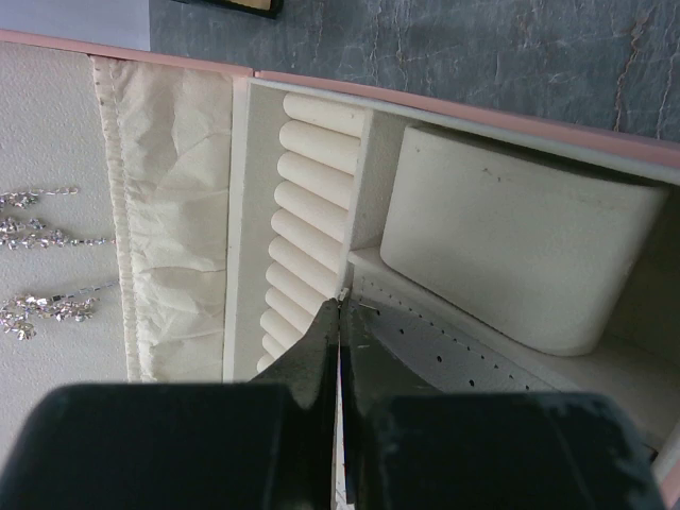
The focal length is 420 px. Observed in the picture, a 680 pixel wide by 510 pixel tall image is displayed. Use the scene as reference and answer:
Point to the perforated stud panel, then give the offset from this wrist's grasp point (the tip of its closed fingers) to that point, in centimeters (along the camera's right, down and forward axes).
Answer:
(446, 345), offset (3.1, 0.8, -2.7)

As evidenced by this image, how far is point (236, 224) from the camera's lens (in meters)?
0.196

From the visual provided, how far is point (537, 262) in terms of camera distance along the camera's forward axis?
0.098 meters

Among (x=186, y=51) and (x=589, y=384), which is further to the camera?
(x=186, y=51)

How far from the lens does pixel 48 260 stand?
0.177 m

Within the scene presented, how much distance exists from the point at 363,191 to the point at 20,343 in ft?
0.557

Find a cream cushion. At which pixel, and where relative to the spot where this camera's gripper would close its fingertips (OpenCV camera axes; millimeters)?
(510, 244), offset (42, -21, -48)

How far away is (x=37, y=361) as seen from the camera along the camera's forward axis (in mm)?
192

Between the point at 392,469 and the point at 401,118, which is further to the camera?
the point at 401,118

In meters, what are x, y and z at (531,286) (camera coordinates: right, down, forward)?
(0.044, 0.007, 0.099)

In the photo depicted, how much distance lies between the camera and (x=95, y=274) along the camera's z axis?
18.9 cm

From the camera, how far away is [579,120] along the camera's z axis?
0.154m

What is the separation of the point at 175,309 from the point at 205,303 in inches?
0.57

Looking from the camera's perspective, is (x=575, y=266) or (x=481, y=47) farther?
(x=481, y=47)

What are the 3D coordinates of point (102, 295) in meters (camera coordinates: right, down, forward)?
(-0.114, 0.018, 0.194)

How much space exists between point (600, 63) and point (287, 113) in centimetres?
11.9

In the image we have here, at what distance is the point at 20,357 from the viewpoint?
187 millimetres

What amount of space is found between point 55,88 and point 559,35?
0.623 ft

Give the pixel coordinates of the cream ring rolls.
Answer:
(313,181)

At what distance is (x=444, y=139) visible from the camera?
11.1 cm
